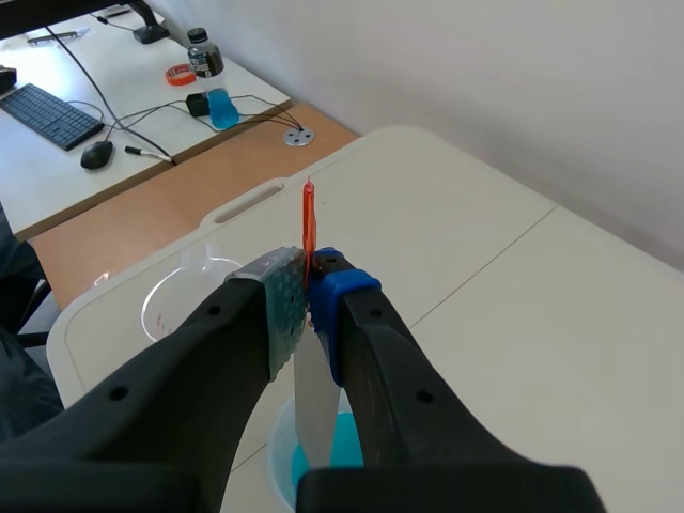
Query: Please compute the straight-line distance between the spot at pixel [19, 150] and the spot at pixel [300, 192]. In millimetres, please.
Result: 920 mm
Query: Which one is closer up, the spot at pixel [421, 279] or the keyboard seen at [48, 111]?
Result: The spot at pixel [421, 279]
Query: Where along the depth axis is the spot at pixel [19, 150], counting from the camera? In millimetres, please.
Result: 1031 mm
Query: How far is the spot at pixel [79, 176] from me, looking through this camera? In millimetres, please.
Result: 945 mm
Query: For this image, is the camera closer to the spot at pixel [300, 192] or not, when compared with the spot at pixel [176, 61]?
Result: Yes
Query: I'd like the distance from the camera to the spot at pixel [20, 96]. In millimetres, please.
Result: 1176 mm
